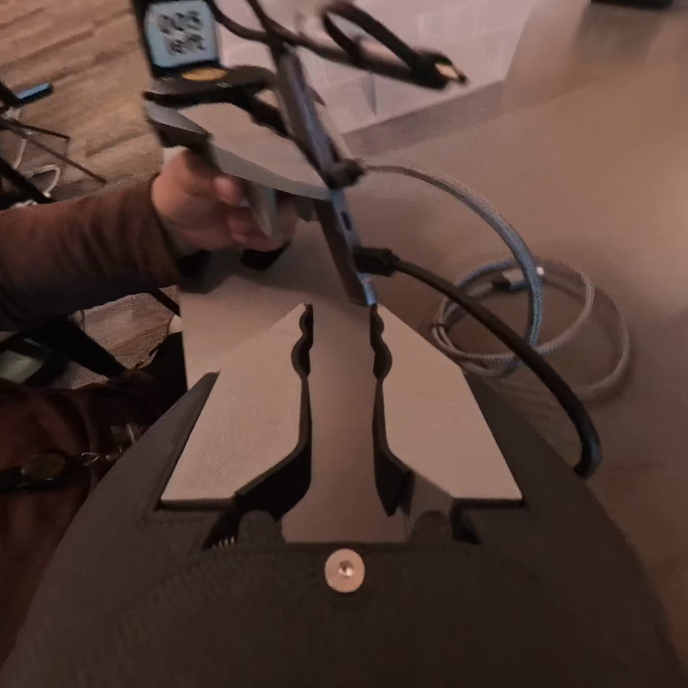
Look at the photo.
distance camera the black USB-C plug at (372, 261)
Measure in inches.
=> Around 5.6 in.
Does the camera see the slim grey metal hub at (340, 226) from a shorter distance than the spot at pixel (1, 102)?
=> Yes.
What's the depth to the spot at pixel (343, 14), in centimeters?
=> Around 10.4 cm.
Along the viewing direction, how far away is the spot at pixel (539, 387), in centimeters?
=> Around 21.4 cm.
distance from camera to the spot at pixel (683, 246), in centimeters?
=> Around 23.2 cm.
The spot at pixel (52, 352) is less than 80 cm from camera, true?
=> No.
